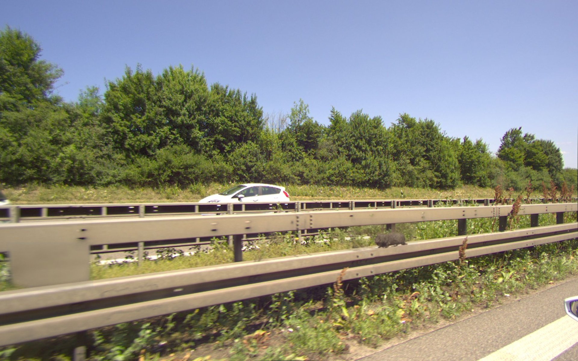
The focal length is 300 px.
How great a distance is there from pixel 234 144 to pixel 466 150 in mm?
36356

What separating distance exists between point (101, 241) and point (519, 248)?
6.73 m

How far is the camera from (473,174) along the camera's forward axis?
49.0m

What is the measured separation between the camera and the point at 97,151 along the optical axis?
22520mm

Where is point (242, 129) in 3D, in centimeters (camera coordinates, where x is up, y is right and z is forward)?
(503, -481, 2920)

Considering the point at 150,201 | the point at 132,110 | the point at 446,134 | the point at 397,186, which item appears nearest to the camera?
the point at 150,201

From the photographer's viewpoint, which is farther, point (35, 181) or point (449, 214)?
point (35, 181)

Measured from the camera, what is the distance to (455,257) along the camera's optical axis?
4302 millimetres

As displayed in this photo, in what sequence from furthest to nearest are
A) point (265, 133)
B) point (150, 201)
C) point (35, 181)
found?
point (265, 133)
point (35, 181)
point (150, 201)

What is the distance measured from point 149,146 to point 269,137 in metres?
11.1

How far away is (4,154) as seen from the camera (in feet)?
37.9

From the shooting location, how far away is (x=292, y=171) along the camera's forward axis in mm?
30780

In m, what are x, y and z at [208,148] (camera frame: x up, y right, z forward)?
(3.05, -7.65, 27.48)

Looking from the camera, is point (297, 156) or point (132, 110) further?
point (297, 156)

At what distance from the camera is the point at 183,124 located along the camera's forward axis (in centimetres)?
2674

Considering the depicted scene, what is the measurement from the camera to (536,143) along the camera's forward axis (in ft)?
188

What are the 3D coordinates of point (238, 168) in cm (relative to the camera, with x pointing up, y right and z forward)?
(125, -497, 2777)

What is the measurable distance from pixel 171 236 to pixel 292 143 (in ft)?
100

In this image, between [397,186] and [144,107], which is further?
[397,186]

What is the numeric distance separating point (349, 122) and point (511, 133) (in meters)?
41.5

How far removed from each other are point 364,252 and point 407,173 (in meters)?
39.6

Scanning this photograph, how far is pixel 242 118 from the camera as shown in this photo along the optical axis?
96.5 feet

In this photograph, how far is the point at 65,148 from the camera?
21125 millimetres
